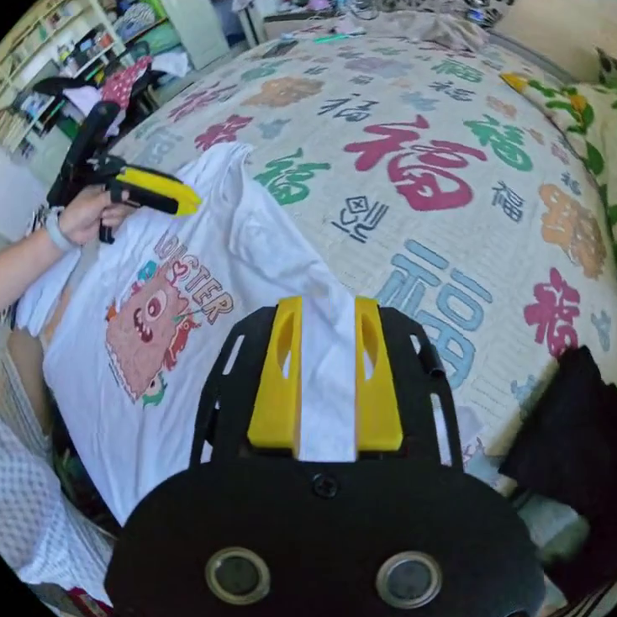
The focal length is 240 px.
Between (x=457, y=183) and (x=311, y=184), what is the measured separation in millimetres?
211

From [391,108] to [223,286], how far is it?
0.435 metres

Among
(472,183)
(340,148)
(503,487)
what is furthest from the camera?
(340,148)

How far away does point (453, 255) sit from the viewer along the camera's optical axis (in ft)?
0.801

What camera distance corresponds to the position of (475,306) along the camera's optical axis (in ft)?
0.744

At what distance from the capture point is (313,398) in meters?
0.237

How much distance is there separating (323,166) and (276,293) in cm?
20.1

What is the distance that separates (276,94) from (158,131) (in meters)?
0.351

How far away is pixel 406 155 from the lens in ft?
0.961

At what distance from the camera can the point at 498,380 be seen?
0.204 meters

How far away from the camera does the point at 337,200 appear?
0.946 ft

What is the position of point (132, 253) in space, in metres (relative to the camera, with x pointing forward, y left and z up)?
(0.342, 0.306, 0.093)

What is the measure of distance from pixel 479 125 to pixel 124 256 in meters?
0.698

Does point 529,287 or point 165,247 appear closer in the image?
point 529,287

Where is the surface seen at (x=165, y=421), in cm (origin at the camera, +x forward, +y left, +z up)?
(25.9, 18.9, -14.5)

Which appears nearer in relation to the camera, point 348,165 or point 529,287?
point 529,287

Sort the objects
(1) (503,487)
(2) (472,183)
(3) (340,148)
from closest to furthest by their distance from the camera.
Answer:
(1) (503,487), (2) (472,183), (3) (340,148)

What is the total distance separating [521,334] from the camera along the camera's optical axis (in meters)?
0.209

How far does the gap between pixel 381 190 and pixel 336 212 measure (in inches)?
2.72

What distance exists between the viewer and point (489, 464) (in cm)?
18.3

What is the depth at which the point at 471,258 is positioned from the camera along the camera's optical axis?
240 mm

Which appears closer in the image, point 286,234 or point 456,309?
point 456,309

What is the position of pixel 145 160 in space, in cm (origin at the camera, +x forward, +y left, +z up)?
(43.7, 40.6, 35.5)
